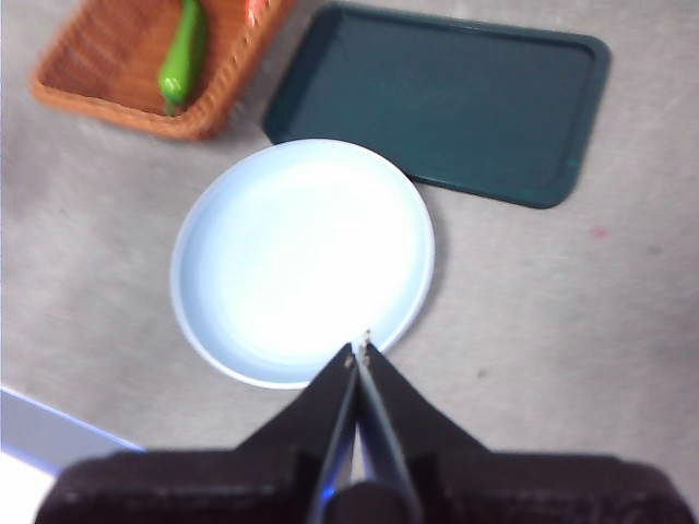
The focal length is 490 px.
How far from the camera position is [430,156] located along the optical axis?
15.63 inches

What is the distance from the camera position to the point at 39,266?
0.429m

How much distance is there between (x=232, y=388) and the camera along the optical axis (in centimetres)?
36.0

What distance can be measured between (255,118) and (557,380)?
0.330 metres

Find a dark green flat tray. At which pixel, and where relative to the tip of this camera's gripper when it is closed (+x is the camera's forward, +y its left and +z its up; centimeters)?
(459,97), offset (27.9, -8.4, 16.2)

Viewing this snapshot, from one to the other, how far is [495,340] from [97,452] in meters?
0.297

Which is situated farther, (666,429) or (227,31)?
(227,31)

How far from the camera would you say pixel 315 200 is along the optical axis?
40.6 cm

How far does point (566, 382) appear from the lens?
1.056 ft

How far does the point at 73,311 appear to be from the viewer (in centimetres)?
40.6

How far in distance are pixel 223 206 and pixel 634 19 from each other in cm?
37.8

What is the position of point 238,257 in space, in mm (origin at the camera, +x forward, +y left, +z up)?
(399, 97, 3)

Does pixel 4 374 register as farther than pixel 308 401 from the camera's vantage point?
Yes

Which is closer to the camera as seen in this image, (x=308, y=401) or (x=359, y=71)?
(x=308, y=401)

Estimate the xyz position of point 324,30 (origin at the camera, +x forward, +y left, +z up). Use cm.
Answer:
(46.7, 3.1, 21.8)

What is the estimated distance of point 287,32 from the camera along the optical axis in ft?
1.570

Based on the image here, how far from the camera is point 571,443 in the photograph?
1.013 feet

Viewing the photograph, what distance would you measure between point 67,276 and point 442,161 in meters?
0.329
